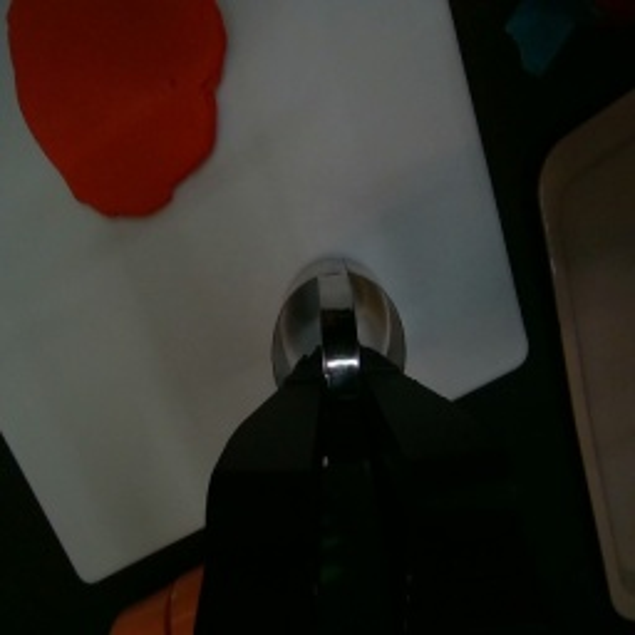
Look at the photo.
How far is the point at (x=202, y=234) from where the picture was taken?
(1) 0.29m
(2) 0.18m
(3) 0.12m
(2) 0.18m
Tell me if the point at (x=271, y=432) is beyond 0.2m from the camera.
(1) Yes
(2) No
(2) No
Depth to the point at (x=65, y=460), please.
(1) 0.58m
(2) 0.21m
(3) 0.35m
(2) 0.21m
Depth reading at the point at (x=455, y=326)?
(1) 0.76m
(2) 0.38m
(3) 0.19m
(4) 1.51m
(3) 0.19m
